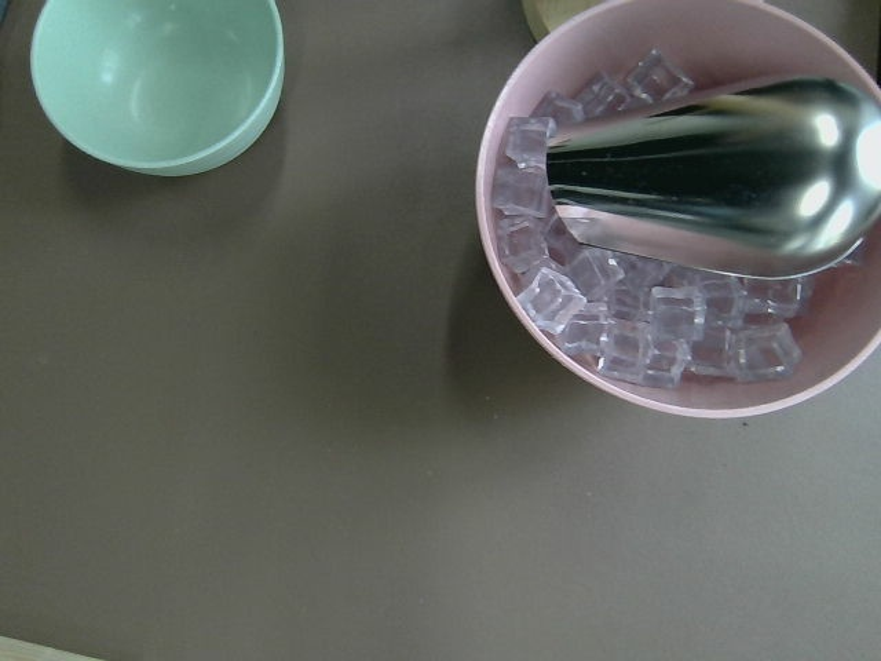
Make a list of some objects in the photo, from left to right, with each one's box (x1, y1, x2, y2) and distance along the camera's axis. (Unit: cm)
- mint green bowl: [30, 0, 284, 176], 38.7 cm
- pink bowl: [476, 0, 881, 419], 31.5 cm
- clear plastic ice cube: [493, 164, 553, 218], 31.8 cm
- clear plastic ice cube: [497, 216, 546, 273], 31.9 cm
- clear plastic ice cube: [505, 117, 556, 169], 31.0 cm
- clear plastic ice cube: [518, 267, 586, 335], 30.7 cm
- clear plastic ice cube: [531, 91, 585, 127], 32.3 cm
- metal scoop: [546, 77, 881, 278], 26.7 cm
- clear plastic ice cube: [559, 302, 610, 355], 32.0 cm
- clear plastic ice cube: [566, 246, 624, 300], 31.5 cm
- clear plastic ice cube: [575, 73, 632, 118], 33.2 cm
- clear plastic ice cube: [597, 318, 648, 383], 31.8 cm
- clear plastic ice cube: [607, 281, 650, 321], 31.8 cm
- clear plastic ice cube: [625, 48, 694, 103], 33.1 cm
- clear plastic ice cube: [636, 335, 691, 388], 31.6 cm
- clear plastic ice cube: [650, 286, 706, 340], 31.4 cm
- clear plastic ice cube: [687, 326, 734, 377], 31.2 cm
- clear plastic ice cube: [732, 322, 803, 381], 30.1 cm
- clear plastic ice cube: [743, 277, 814, 318], 30.8 cm

